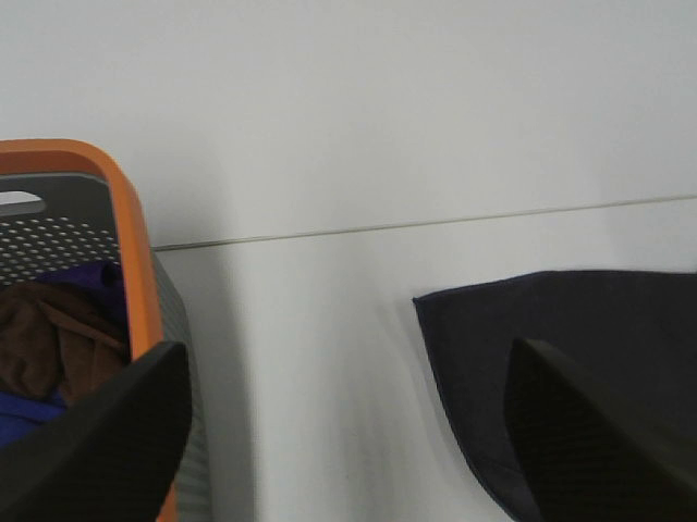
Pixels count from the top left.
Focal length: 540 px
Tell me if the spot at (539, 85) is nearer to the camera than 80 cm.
Yes.
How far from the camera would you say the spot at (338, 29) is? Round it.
66 cm.
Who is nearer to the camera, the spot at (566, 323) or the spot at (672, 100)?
The spot at (566, 323).
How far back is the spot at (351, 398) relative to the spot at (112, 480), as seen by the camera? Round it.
37 cm.
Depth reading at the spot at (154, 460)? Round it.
10 cm.
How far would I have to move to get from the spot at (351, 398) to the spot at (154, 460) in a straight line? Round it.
37 cm.
